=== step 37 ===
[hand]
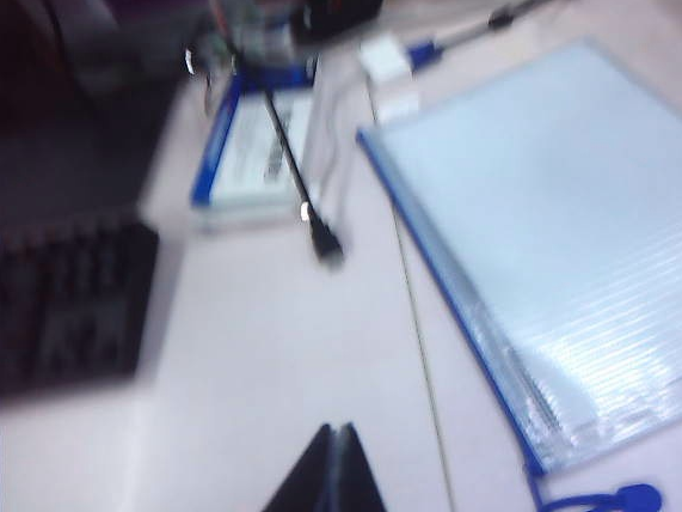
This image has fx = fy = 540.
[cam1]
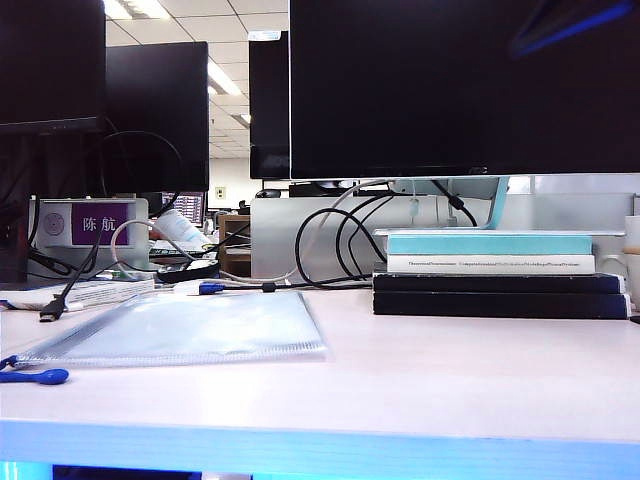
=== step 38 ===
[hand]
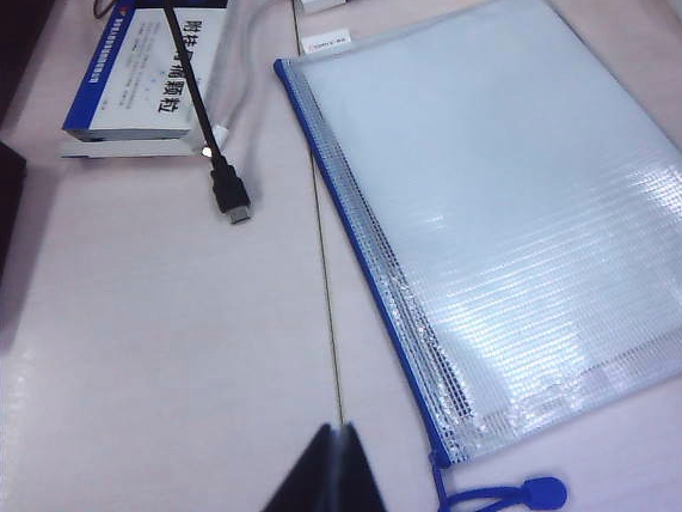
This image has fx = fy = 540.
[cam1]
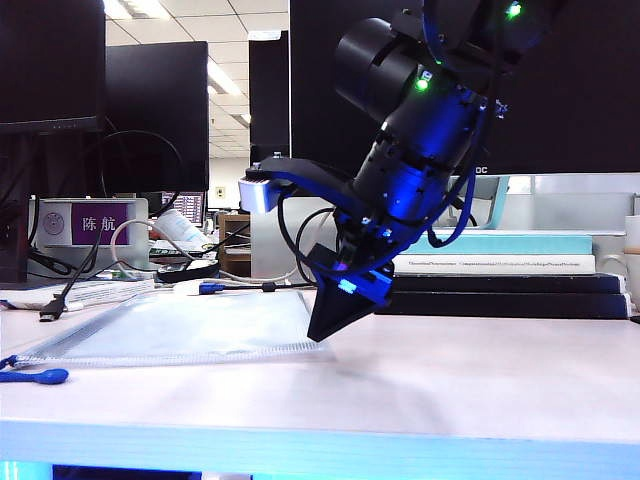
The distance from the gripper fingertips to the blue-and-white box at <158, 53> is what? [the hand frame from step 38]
15.9 inches

